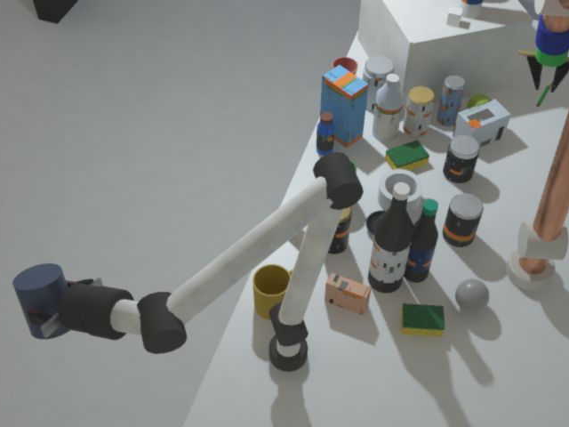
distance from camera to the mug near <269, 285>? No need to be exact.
5 ft from the camera.
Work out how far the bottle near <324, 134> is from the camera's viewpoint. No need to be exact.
Close to 6 ft.
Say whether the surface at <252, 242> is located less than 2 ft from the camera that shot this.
no
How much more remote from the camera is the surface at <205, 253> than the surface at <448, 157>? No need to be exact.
Around 3 ft deeper.
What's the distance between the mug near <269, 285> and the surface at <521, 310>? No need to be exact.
Close to 2 ft.
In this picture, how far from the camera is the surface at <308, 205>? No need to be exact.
I'd say 4 ft.
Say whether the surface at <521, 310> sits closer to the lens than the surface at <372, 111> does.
yes
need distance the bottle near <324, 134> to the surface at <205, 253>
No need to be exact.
About 4 ft apart.
